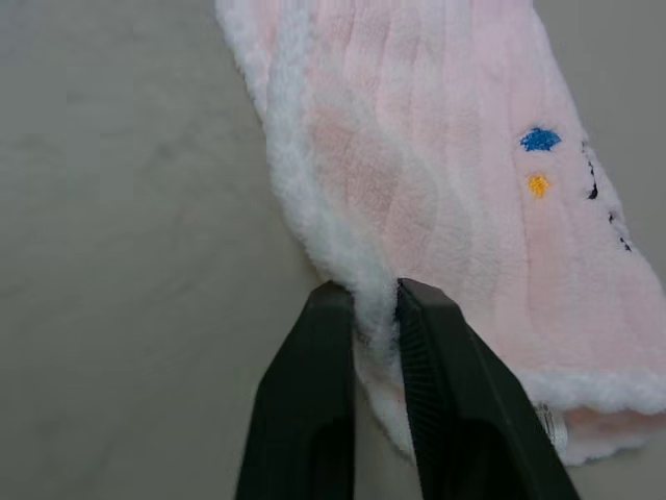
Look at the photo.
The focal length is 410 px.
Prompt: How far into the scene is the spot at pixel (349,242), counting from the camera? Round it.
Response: Roughly 9 cm

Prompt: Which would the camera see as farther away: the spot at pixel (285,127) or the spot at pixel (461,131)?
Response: The spot at pixel (461,131)

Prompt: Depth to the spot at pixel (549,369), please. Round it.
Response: Roughly 12 cm

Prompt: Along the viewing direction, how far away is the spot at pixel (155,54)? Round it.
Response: Roughly 15 cm

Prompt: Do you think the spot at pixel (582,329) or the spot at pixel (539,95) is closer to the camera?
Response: The spot at pixel (582,329)

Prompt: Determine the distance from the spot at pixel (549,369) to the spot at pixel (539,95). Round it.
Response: Roughly 12 cm

